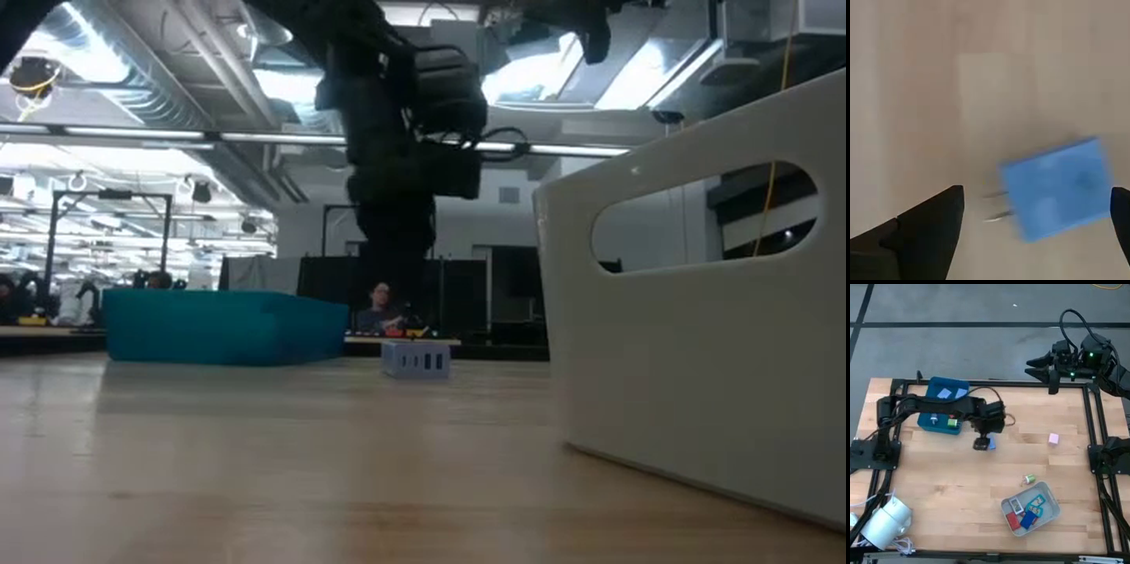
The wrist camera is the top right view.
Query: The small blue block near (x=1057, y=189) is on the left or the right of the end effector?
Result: The small blue block near (x=1057, y=189)? right.
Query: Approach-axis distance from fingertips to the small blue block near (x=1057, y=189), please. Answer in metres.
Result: Approximately 0.034 m.
